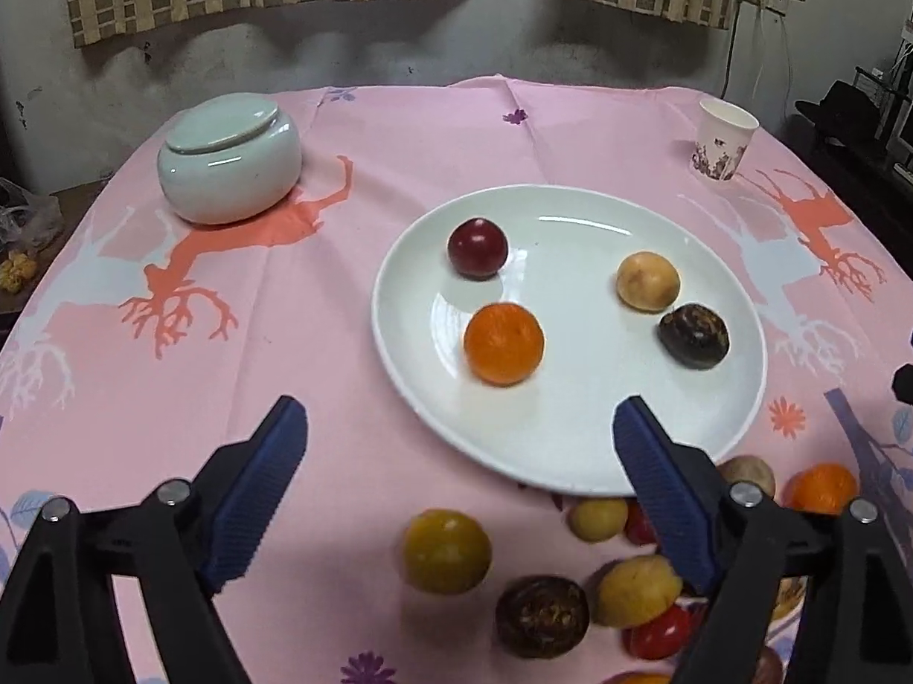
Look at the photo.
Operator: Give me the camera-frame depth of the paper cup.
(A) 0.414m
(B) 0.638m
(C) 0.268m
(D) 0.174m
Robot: (A)
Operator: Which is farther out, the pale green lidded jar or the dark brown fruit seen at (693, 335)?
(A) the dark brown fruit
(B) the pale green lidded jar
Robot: (B)
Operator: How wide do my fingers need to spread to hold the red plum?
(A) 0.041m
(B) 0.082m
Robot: (A)
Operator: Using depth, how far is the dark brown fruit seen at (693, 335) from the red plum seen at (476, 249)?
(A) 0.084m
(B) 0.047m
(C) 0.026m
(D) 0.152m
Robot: (D)
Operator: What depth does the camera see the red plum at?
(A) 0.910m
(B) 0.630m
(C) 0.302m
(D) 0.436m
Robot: (C)
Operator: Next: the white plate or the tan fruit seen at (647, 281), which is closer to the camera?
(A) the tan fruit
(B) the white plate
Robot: (B)
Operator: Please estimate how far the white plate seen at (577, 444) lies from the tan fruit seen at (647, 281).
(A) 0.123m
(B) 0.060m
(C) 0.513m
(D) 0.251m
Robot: (A)
